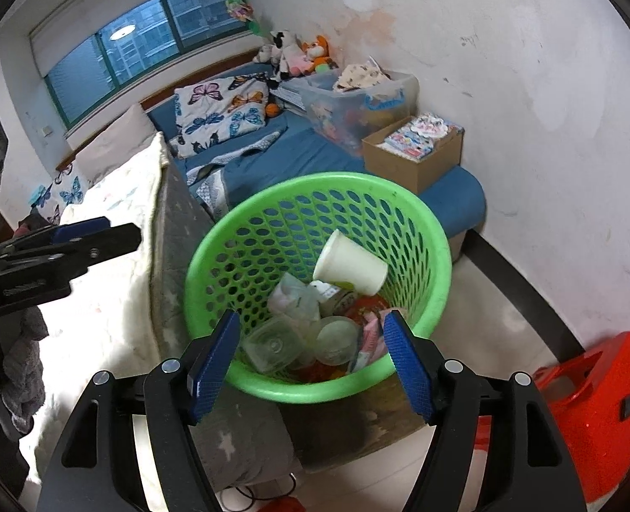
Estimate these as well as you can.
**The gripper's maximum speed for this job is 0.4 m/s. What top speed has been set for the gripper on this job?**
The gripper's top speed is set to 0.4 m/s.

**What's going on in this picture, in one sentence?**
A black gripper with blue-padded fingers is held in front of a green perforated basket containing a white cup and plastic packaging, in a room with blue bedding, patterned pillows and stuffed toys.

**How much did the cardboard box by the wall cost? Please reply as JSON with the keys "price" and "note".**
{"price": null, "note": "The photo doesn't show what the box cost."}

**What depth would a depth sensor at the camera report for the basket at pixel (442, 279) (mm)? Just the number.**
194

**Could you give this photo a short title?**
Green basket of discarded packaging

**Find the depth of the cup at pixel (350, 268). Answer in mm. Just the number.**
333

